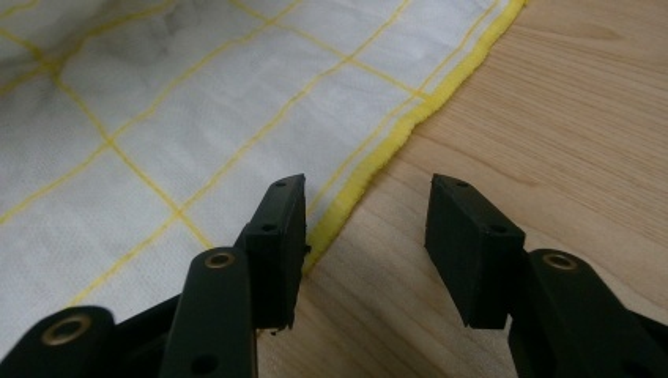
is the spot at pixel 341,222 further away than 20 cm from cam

No

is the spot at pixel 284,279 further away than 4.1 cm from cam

Yes

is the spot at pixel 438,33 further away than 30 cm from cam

No

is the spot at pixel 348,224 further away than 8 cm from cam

Yes

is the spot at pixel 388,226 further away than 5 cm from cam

Yes

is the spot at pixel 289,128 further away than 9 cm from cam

Yes

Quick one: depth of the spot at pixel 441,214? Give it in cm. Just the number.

8

